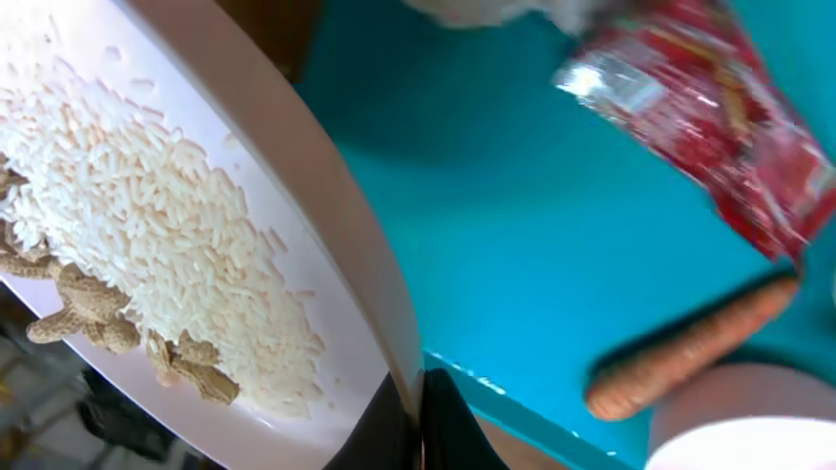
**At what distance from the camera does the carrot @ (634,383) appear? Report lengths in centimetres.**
23 centimetres.

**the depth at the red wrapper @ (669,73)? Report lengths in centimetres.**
About 16 centimetres from the camera.

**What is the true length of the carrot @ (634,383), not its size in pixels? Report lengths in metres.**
Best guess, 0.12 metres.

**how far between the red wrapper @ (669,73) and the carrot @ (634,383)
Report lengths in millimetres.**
Close to 161 millimetres.

